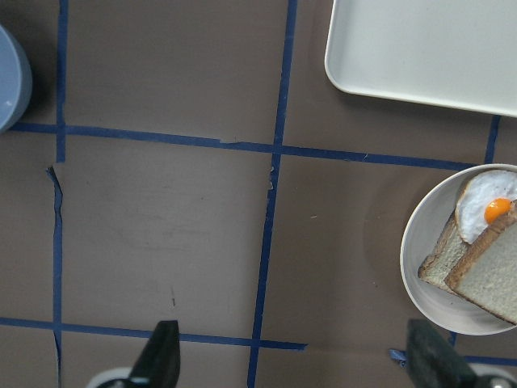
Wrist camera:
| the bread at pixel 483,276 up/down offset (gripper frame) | down 5.8 centimeters |
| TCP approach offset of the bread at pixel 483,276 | 24.2 centimeters |
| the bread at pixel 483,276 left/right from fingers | right 22.7 centimeters |
